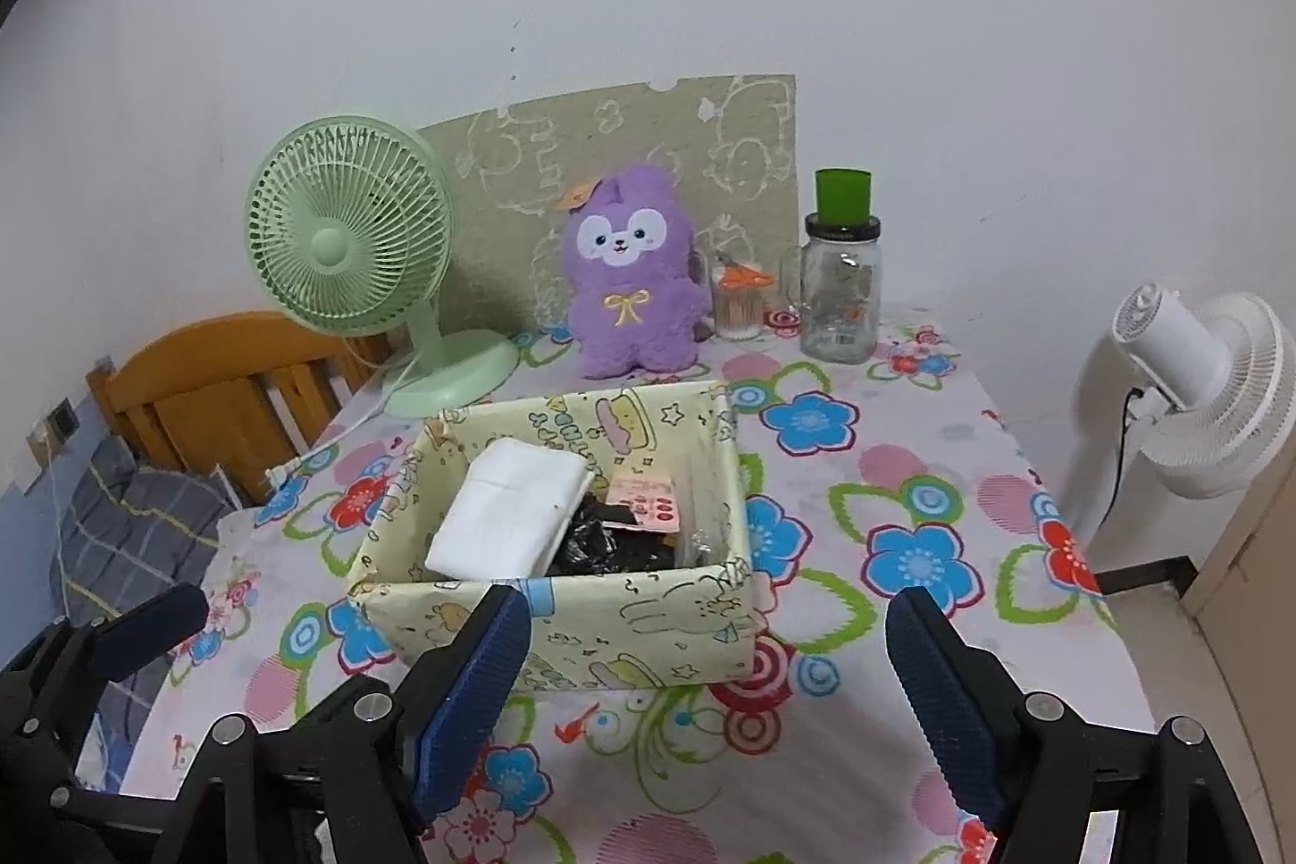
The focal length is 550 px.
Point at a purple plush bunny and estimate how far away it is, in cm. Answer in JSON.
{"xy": [639, 302], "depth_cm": 50.9}
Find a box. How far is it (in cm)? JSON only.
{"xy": [658, 628], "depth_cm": 23.5}
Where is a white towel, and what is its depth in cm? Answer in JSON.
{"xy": [510, 515], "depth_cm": 26.7}
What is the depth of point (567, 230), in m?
0.528
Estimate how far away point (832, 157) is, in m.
0.533
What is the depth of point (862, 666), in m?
0.276
